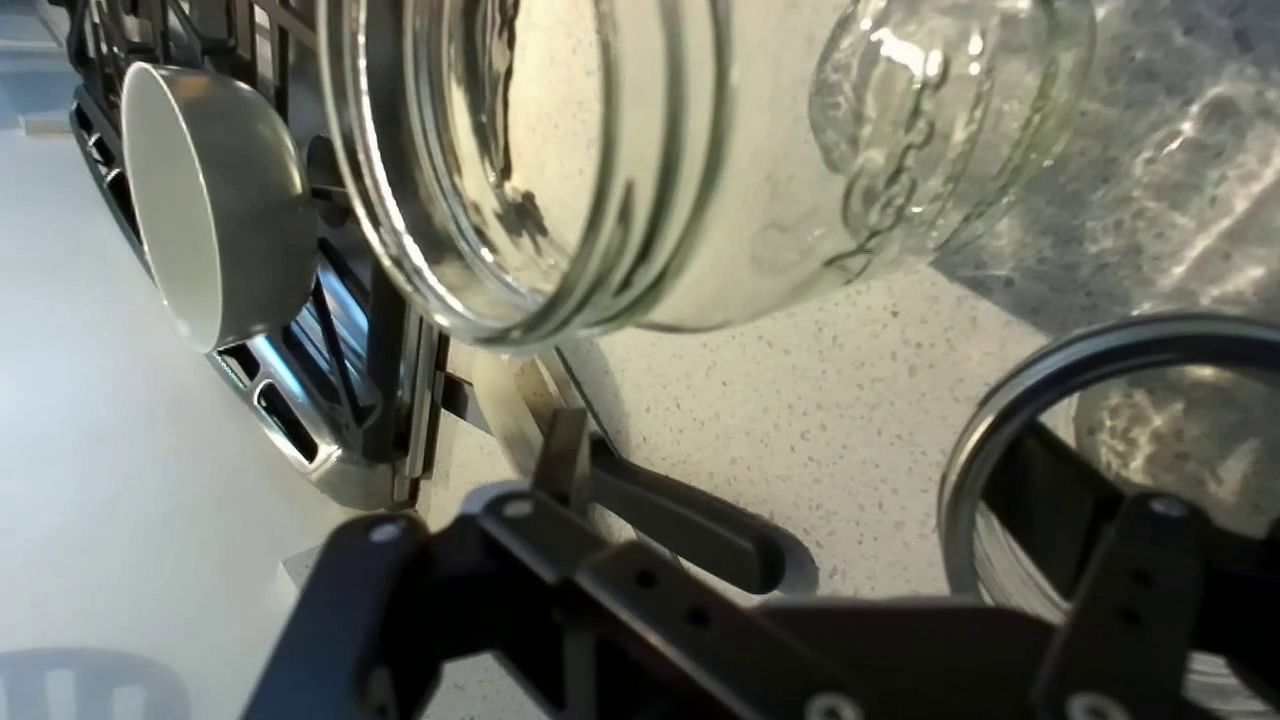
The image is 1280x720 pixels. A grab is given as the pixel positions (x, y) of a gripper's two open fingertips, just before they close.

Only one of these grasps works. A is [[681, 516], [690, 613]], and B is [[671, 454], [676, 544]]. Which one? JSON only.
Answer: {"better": "B", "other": "finger_hits_object"}

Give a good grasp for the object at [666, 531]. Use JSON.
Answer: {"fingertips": [[714, 584], [729, 458]]}

